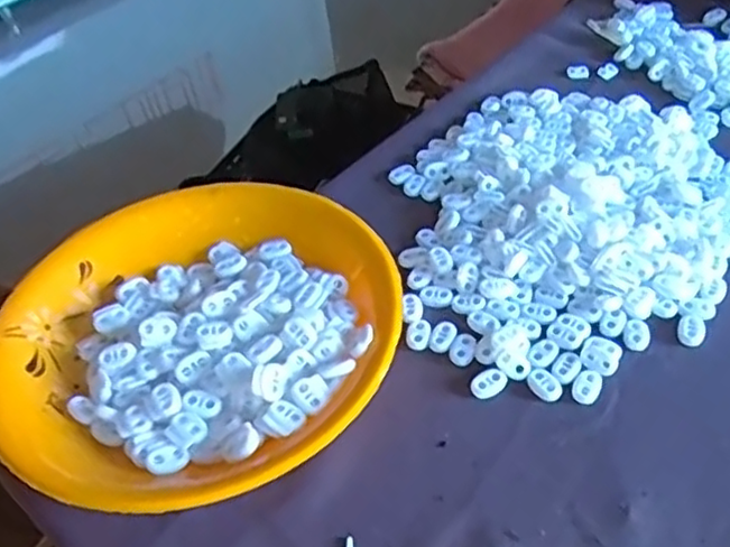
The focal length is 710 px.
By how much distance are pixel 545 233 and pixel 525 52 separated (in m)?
0.280

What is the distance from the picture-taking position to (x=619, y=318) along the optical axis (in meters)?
0.443

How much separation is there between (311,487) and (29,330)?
20.8 cm

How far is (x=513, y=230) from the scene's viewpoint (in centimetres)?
49.4

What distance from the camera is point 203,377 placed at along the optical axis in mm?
423

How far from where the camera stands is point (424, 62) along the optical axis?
1.136 metres

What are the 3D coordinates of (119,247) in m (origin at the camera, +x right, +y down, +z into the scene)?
(-0.171, -0.018, 0.511)

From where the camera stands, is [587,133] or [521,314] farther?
[587,133]

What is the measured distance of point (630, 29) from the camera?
690 millimetres

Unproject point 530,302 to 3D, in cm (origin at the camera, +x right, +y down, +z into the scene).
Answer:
(10.9, 1.9, 46.2)

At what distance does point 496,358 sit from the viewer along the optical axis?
433mm

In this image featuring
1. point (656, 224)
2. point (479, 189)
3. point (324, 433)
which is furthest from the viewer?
point (479, 189)

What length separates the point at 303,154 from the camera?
0.888m

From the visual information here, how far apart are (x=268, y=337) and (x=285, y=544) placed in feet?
0.388

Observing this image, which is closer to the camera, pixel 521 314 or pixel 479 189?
pixel 521 314

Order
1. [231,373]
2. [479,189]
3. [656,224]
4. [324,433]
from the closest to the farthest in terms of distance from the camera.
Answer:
1. [324,433]
2. [231,373]
3. [656,224]
4. [479,189]

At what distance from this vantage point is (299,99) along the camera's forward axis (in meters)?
0.906

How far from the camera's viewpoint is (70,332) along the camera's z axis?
1.561 ft

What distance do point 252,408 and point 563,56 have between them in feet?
1.547

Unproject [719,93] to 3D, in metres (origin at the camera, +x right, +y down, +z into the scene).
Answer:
(0.305, -0.155, 0.599)

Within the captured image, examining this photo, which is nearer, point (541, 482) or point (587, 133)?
point (541, 482)

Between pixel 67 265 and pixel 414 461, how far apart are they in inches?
10.61
